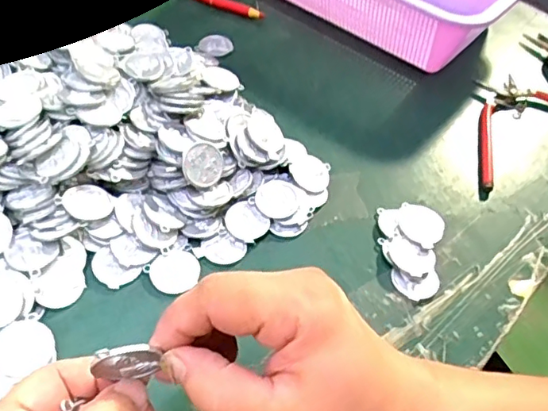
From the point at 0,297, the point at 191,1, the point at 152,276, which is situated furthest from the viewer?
the point at 191,1

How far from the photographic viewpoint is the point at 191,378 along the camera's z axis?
213mm

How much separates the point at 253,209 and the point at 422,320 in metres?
0.13

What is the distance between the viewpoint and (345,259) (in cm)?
36.2

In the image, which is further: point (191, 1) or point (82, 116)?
point (191, 1)

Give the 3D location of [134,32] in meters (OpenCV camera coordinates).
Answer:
(-0.122, -0.152, 0.485)

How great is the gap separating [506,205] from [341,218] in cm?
12.7

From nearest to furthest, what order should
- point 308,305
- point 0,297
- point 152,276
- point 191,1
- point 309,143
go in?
point 308,305 < point 0,297 < point 152,276 < point 309,143 < point 191,1

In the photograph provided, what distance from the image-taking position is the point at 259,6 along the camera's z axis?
1.788ft

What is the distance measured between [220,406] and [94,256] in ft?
0.54

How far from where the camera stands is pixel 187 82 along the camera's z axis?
0.39 m

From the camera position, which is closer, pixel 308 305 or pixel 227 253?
pixel 308 305

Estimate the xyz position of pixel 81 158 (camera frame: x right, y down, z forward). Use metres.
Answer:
(-0.117, -0.029, 0.336)

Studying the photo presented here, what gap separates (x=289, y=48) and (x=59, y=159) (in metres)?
0.25

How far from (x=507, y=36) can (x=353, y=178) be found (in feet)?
0.90

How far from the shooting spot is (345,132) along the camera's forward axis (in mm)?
435

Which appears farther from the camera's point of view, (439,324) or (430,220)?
(430,220)

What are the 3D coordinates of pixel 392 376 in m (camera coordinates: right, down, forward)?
(0.047, 0.068, 0.218)

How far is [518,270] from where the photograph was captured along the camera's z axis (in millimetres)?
372

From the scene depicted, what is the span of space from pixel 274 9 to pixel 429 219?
0.28 meters

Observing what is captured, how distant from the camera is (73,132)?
34.8cm

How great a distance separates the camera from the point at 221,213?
1.202ft

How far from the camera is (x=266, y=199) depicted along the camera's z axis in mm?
375
